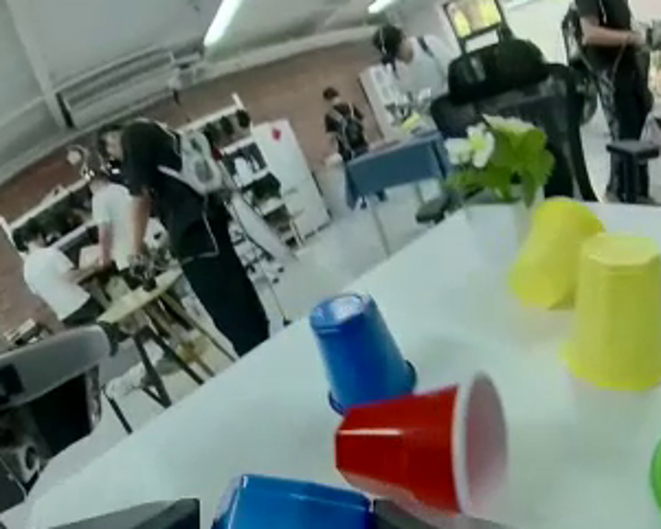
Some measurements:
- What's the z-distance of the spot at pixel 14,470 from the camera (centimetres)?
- Approximately 13.6 cm.
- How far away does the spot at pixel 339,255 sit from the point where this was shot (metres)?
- That's 3.212 m.
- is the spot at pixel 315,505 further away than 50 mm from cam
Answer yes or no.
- yes
